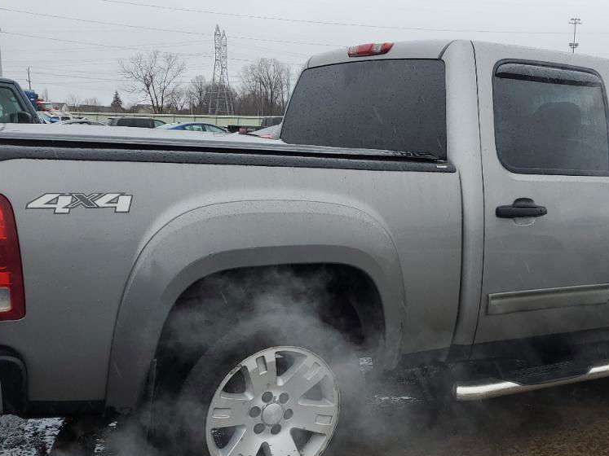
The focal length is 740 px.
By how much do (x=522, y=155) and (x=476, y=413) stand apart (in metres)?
1.55

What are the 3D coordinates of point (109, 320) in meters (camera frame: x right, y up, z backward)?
(-0.65, -0.31, -2.55)

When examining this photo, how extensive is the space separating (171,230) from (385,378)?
4.48 feet

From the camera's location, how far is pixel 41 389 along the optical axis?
2.55 m

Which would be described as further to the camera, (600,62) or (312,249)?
(600,62)

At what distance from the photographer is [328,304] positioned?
311 centimetres

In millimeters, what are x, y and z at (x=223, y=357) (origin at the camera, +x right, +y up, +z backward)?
(-298, -486, -2768)

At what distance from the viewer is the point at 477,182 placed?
3160 mm

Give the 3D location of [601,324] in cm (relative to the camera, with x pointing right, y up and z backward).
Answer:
(153, -50, -365)

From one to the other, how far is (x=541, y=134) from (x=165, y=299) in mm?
1965

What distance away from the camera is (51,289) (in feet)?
8.07

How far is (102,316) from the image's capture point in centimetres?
254

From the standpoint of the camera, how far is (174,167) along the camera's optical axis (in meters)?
2.61

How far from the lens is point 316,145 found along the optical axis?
4.15 m

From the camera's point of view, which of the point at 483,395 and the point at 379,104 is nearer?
the point at 483,395

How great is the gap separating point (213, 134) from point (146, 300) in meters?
1.29

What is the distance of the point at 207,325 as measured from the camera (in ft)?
9.29

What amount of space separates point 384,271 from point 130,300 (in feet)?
3.25

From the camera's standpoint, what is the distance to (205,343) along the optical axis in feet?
9.24

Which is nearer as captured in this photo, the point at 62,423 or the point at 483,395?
the point at 483,395

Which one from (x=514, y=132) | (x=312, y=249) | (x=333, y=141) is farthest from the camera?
(x=333, y=141)

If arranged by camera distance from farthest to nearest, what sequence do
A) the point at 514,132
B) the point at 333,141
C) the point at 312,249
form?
the point at 333,141
the point at 514,132
the point at 312,249

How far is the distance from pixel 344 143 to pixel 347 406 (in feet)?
4.65
